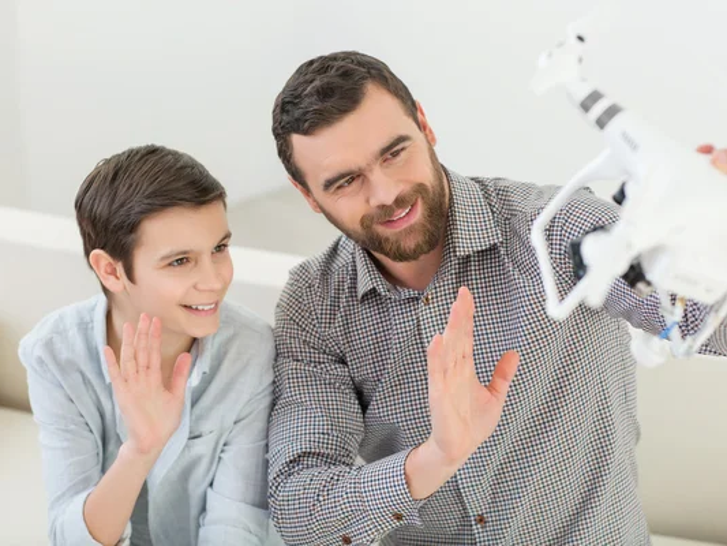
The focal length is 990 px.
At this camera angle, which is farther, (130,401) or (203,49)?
(203,49)

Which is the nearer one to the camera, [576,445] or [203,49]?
[576,445]

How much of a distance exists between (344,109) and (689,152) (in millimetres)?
605

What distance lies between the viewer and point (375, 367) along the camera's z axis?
4.84 ft

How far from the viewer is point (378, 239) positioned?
1349mm

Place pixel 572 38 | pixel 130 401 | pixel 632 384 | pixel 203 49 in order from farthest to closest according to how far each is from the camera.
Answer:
pixel 203 49
pixel 632 384
pixel 130 401
pixel 572 38

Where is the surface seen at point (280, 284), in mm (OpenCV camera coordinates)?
(-148, 21, 1754)

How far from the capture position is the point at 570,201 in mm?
1337

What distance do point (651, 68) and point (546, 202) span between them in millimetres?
1593

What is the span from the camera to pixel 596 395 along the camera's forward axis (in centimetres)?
142

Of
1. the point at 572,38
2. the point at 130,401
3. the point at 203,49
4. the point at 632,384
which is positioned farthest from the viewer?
the point at 203,49

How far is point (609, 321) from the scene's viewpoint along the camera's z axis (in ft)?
4.65

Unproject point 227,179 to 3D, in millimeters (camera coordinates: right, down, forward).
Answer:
(-497, -341, 3606)

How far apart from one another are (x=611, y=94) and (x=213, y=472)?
6.10ft

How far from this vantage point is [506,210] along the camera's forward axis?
1.41 metres

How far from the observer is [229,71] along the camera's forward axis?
3445 millimetres

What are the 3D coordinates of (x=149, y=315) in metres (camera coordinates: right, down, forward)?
(-0.31, 0.06, 1.42)

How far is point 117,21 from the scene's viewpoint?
3.13m

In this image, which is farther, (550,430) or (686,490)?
(686,490)

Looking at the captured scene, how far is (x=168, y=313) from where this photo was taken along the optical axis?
138 centimetres

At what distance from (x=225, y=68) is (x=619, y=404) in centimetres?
233

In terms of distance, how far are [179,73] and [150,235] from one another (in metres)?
2.09

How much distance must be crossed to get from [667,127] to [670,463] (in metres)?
1.41
